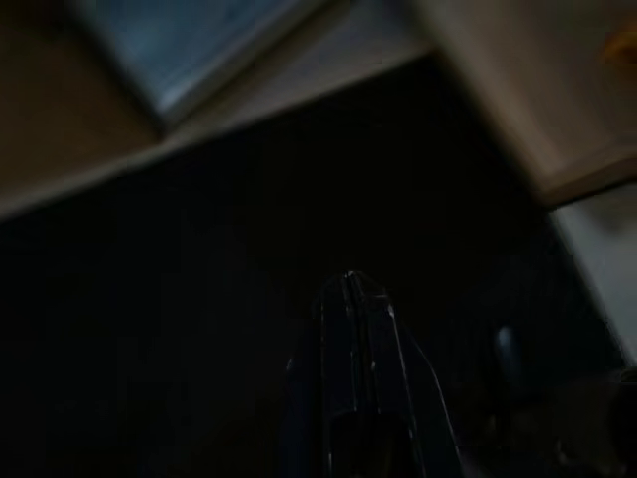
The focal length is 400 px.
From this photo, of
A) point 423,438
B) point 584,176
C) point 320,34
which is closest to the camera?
point 423,438

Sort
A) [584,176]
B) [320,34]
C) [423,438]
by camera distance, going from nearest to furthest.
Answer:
[423,438] < [584,176] < [320,34]

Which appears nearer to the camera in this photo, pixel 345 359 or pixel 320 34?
pixel 345 359

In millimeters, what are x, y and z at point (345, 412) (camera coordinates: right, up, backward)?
(5, -30, -69)

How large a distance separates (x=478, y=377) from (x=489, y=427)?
0.234 ft

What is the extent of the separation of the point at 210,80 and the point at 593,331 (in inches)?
28.68

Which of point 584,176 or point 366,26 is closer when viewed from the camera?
point 584,176

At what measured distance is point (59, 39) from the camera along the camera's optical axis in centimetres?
78.2

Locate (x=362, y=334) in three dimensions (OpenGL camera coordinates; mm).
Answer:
(9, -19, -79)

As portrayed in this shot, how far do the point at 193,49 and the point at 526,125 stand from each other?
521 millimetres

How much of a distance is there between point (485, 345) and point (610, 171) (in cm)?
30.2

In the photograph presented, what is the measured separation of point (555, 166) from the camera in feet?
1.979

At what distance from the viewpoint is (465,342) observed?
625 mm

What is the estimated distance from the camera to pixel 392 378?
72 mm

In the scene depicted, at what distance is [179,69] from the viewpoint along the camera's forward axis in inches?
23.08

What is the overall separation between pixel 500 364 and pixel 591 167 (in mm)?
314

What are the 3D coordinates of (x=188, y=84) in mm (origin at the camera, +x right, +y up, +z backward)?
(-200, 239, -608)

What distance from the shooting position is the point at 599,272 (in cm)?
65.6

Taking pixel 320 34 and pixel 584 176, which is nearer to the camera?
pixel 584 176

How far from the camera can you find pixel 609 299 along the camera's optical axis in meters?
0.648

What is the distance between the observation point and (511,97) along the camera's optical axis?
630 mm

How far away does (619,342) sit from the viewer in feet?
2.081
